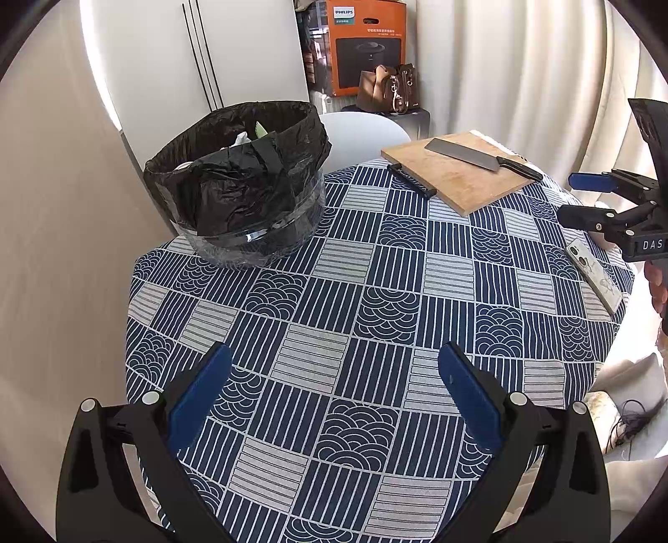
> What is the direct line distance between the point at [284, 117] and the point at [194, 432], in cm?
Somewhere around 42.0 centimeters.
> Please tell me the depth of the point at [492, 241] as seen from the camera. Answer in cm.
The point at [492, 241] sits about 35.8 centimeters away.
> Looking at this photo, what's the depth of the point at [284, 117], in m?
Maybe 0.356 meters.
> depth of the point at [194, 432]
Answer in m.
About 0.069 meters.
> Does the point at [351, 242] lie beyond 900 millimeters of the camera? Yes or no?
no
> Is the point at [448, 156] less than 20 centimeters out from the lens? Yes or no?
no
